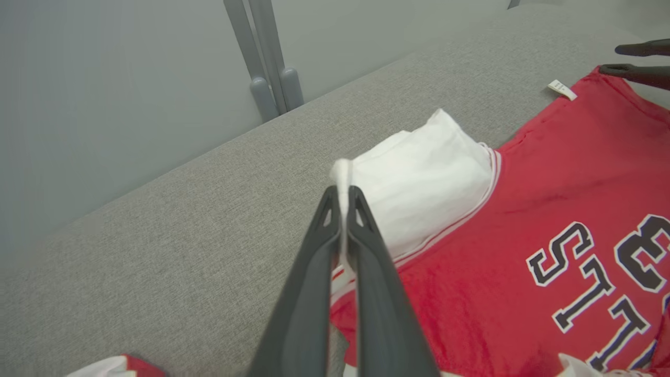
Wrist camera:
10 cm — is the spot at column 607, row 228 closer than that to the camera?
no
Need the closer of the spot at column 115, row 18 and the spot at column 95, row 118 to the camera.
the spot at column 115, row 18
Which lies at a shorter distance from the camera: the spot at column 229, row 129 or the spot at column 569, row 328?
the spot at column 569, row 328
how far away is the spot at column 310, row 149 from the camera in this shot
(in centimetres) A rough figure will do.
roughly 27 cm
What is the distance between the spot at column 229, row 129 and the spot at column 95, row 118, measured point to point in centimetres? A rough figure will do.
roughly 24 cm
What's the camera depth reading for the spot at column 506, row 146 in centimetres? A rough figure will do.
roughly 26 cm
